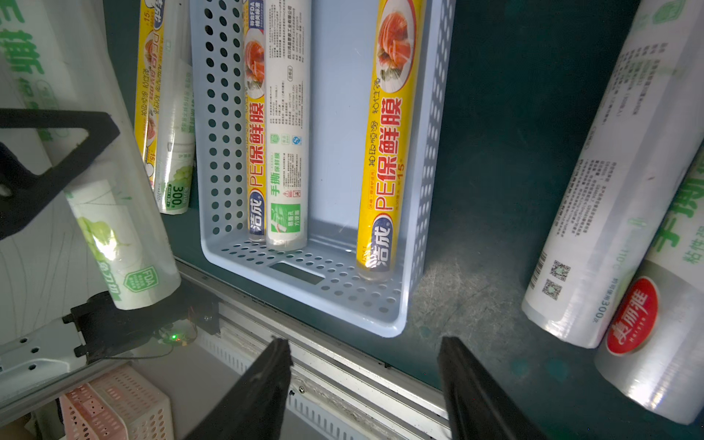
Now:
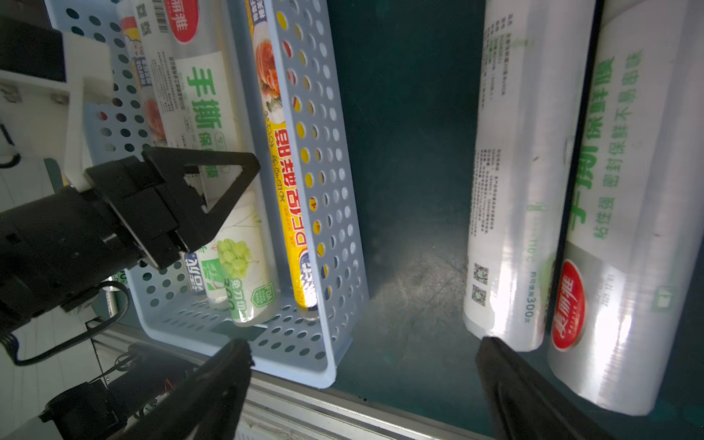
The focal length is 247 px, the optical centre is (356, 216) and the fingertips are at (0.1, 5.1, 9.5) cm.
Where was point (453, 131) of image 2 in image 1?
[550, 140]
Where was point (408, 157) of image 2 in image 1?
[498, 153]
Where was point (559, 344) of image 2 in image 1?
[614, 349]
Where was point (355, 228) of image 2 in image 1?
[429, 207]
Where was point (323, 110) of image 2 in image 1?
[437, 89]
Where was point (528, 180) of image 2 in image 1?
[633, 197]
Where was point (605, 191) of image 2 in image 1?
out of view
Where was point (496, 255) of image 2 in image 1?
[582, 257]
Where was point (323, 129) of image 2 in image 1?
[433, 107]
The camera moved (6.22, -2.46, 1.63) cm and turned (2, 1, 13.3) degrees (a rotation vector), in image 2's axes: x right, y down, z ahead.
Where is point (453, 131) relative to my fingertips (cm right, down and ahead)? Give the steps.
Match in image 1: (550, 140)
Lens distortion: small
With the camera's turn undone = (550, 140) rotated by (-2, -1, -13.3) degrees = (520, 109)
Shift in x = 520 - 453 = 67 px
Pixels from centre = 520 - 356 = 164 px
Depth = (focal length * move right - pixels from centre * move ahead) / shift = (247 * 6.22 - 164 * 1.63) / 67 = (1536.34 - 267.32) / 67 = 1269.02 / 67 = 18.9 cm
Right of the camera ~ 7.5 cm
Down from the camera ~ -6.1 cm
From the fingertips = (right, down, depth) - fingertips = (7.5, -6.1, 18.9) - (0.1, 5.1, 9.5) = (7.4, -11.2, 9.4) cm
If I closed now, would that point be between the fingertips? no
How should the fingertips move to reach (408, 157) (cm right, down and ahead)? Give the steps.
Match in image 1: (498, 153)
Lens distortion: small
With the camera's turn undone = (498, 153) rotated by (-2, -1, -13.3) degrees = (474, 133)
Shift in x = 474 - 408 = 66 px
Pixels from centre = 474 - 356 = 118 px
Depth = (focal length * move right - pixels from centre * move ahead) / shift = (247 * 6.22 - 118 * 1.63) / 66 = (1536.34 - 192.34) / 66 = 1344 / 66 = 20.4 cm
Right of the camera ~ 4.3 cm
Down from the camera ~ -4.5 cm
From the fingertips = (right, down, depth) - fingertips = (4.3, -4.5, 20.4) - (0.1, 5.1, 9.5) = (4.2, -9.6, 10.9) cm
If I closed now, would that point be between the fingertips? no
